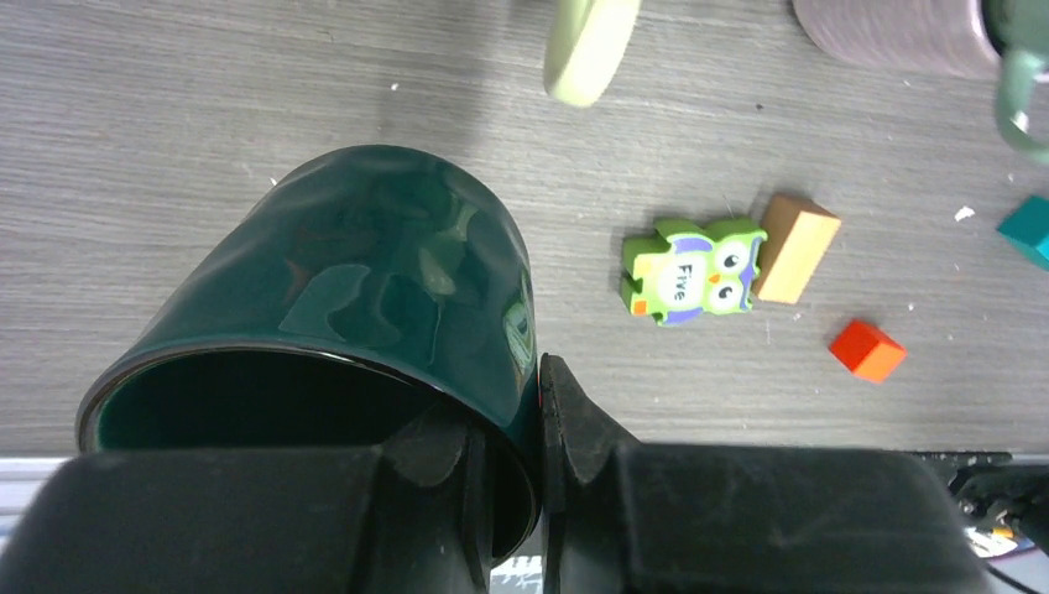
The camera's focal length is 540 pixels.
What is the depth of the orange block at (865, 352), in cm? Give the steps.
True span ≈ 2.8 cm
Edge pixels: (851, 370), (882, 333)
Apparent span = sqrt((882 - 851)^2 + (370 - 333)^2) = 48 px
Distance = focal length * true span / apparent span = 540 * 2.8 / 48 = 31.5 cm
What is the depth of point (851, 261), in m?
0.31
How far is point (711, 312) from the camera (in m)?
0.31
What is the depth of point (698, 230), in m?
0.27
